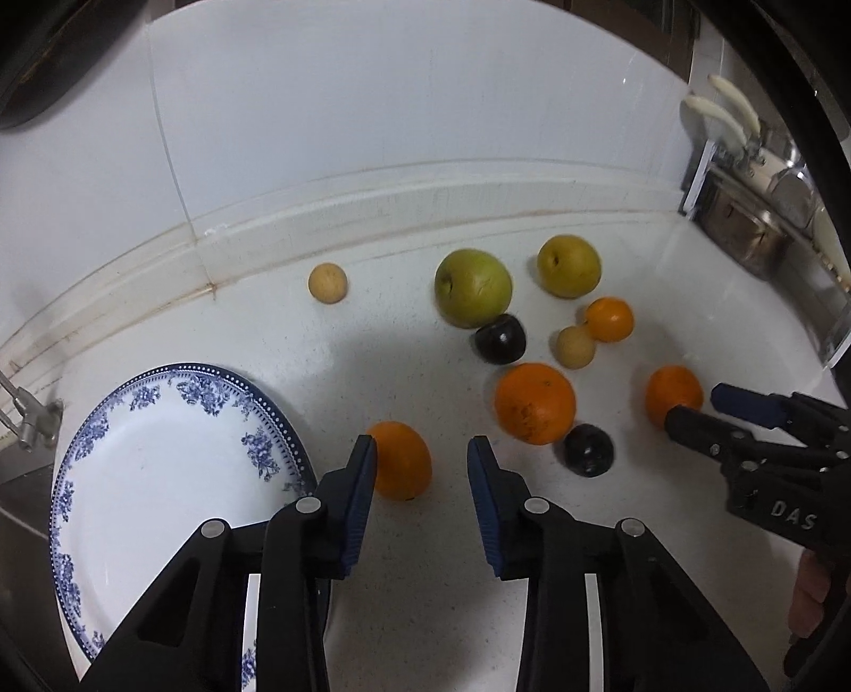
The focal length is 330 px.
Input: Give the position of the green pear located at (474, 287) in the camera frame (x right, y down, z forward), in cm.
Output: (2.9, -4.1, 17.8)
